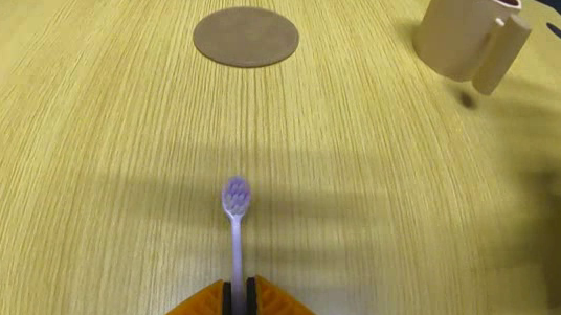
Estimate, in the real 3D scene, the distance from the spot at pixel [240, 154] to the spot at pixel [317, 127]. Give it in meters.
Around 0.059 meters.
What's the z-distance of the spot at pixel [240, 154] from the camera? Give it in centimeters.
The depth is 20.9 centimeters.
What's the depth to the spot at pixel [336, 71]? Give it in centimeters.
Looks like 26.2 centimeters.
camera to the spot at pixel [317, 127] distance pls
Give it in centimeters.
It's about 22.9 centimeters away.
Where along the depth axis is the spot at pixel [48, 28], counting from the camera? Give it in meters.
Estimated at 0.262 meters.
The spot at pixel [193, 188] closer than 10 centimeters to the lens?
No
